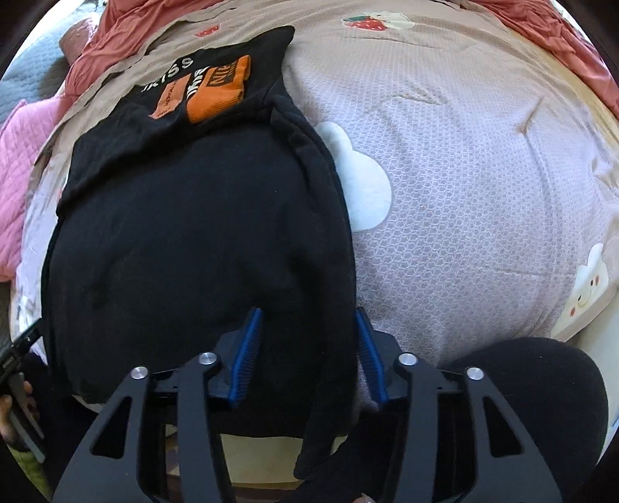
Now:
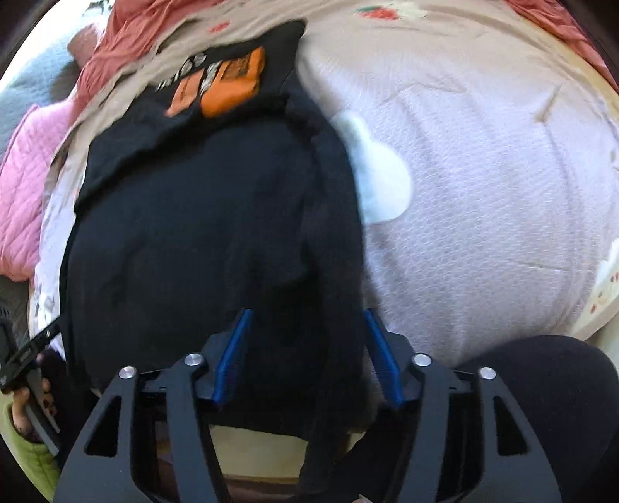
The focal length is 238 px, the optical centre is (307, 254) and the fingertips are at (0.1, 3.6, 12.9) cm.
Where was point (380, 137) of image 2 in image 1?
[360, 148]
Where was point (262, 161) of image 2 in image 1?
[245, 170]
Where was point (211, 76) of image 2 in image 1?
[198, 81]
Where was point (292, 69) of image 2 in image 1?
[278, 77]
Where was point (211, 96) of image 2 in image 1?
[196, 101]
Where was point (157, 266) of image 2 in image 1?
[141, 271]
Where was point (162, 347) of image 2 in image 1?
[146, 350]
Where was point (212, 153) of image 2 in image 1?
[196, 159]
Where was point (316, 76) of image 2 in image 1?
[301, 84]
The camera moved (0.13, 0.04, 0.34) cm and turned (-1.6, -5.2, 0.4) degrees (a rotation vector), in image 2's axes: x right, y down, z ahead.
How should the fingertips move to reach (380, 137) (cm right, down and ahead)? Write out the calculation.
In image 1: (360, 148)
Lens distortion: too large to triangulate
Estimated depth ≈ 13.6 cm
Right of the camera ≈ 4.7 cm
Down from the camera ≈ -7.6 cm
Offset = (right, down, depth) - fingertips = (4.7, -7.6, 13.6) - (0.1, 3.6, 12.9) = (4.6, -11.2, 0.7) cm
Between the fingers? no
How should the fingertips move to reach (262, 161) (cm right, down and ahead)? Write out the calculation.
In image 1: (245, 170)
Lens distortion: small
Without the rotation = (245, 170) rotated by (1.6, 5.2, -0.4) degrees = (266, 165)
Disparity in x = 266 - 262 = 4 px, too small to triangulate
Estimated depth ≈ 15.0 cm
Right of the camera ≈ -3.1 cm
Down from the camera ≈ -6.3 cm
Offset = (right, down, depth) - fingertips = (-3.1, -6.3, 15.0) - (0.1, 3.6, 12.9) = (-3.2, -9.9, 2.1) cm
Between the fingers? no
